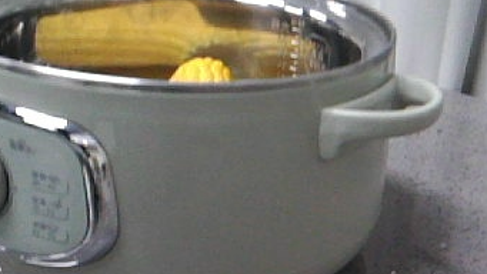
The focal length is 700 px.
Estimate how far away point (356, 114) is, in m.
0.300
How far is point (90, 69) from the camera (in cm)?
43.9
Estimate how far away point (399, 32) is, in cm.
73.4
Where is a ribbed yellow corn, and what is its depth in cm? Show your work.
Location: (199, 69)
Opposite edges: (176, 70), (230, 70)
Size in pixels = 230 - 176 = 54 px
Actual size ≈ 3.7 cm
Distance = focal length * actual size / size in pixels = 700 * 3.7 / 54 = 48.0 cm
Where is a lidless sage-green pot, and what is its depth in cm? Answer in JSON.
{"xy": [210, 201], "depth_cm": 29.7}
